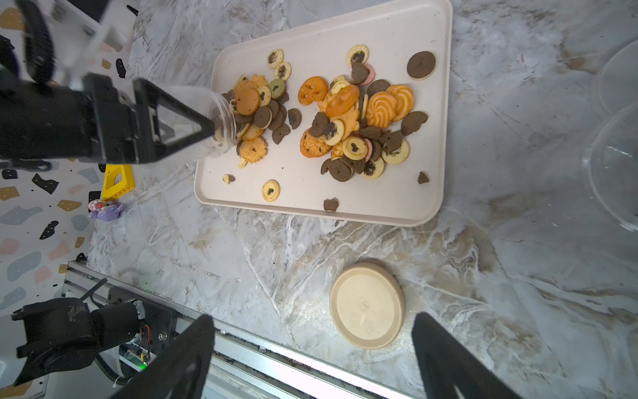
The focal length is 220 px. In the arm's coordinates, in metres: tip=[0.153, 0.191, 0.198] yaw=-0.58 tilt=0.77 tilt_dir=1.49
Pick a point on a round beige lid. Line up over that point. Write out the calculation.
Round beige lid: pixel (366, 295)
Going straight down, the gripper lands at: (380, 276)
Error right in the picture ≈ -0.016 m
Error up in the picture ≈ -0.020 m
Picture right, in the arm's axes = (cos(yaw), sin(yaw)) = (cos(-0.58), sin(-0.58)) = (0.836, -0.548)
Picture up, in the arm's axes = (-sin(yaw), cos(yaw)) = (0.548, 0.836)
Move = error right * picture right + error up * picture up = -0.016 * (0.836, -0.548) + (-0.020) * (0.548, 0.836) = (-0.024, -0.008) m
New position = tip + move = (0.153, 0.191) + (-0.024, -0.008) = (0.129, 0.183) m
Length of the move = sqrt((-0.024)^2 + (-0.008)^2) = 0.025 m
Lined up before the move (within 0.02 m)? 0.025 >= 0.02, so no
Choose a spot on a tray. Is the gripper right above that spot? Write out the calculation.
Tray: pixel (399, 28)
Going straight down, the gripper lands at: (380, 276)
Error right in the picture ≈ 0.039 m
Error up in the picture ≈ 0.290 m
Picture right, in the arm's axes = (cos(yaw), sin(yaw)) = (cos(-0.58), sin(-0.58)) = (0.836, -0.548)
Picture up, in the arm's axes = (-sin(yaw), cos(yaw)) = (0.548, 0.836)
Move = error right * picture right + error up * picture up = 0.039 * (0.836, -0.548) + 0.290 * (0.548, 0.836) = (0.192, 0.221) m
New position = tip + move = (0.153, 0.191) + (0.192, 0.221) = (0.345, 0.412) m
Length of the move = sqrt(0.192^2 + 0.221^2) = 0.293 m
Lined up (within 0.02 m)? 0.293 >= 0.02, so no
